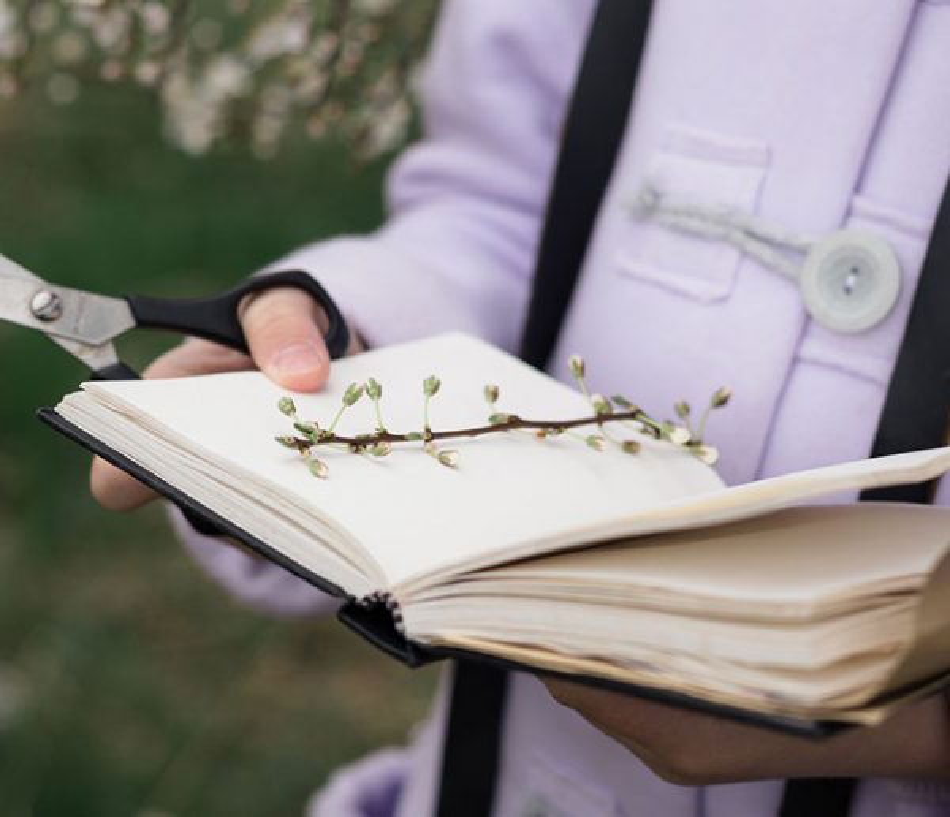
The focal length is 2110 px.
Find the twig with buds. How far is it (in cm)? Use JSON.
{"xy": [496, 425], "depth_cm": 67.9}
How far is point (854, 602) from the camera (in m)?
0.553
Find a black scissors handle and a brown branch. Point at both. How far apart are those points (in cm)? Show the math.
Black scissors handle: pixel (225, 315), depth ≈ 72.2 cm
Brown branch: pixel (469, 431), depth ≈ 67.3 cm
Offset in the image plane ≈ 9.2 cm
Depth offset = 72.2 − 67.3 = 4.9 cm
Straight-line distance = √(offset in the image plane² + depth offset²) = √(9.2² + 4.9²) = 10.4 cm
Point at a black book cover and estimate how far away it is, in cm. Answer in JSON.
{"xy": [385, 616], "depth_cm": 61.1}
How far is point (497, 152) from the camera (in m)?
0.870
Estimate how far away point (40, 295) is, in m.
0.674
